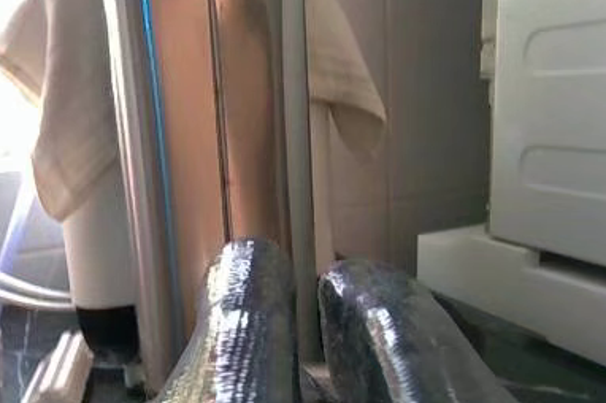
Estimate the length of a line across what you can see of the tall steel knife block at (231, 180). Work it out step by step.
True span: about 10.7 cm
Endpoints: (125, 189), (310, 174)
Apparent span = sqrt((310 - 125)^2 + (189 - 174)^2) = 186 px
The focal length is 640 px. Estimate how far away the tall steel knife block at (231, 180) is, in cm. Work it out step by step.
Depth = focal length * true span / apparent span = 640 * 10.7 / 186 = 36.8 cm
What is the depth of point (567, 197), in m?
0.45
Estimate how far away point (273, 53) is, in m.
0.34
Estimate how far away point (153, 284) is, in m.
0.37
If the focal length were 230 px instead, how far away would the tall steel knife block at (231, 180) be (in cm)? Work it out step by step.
Depth = focal length * true span / apparent span = 230 * 10.7 / 186 = 13.2 cm
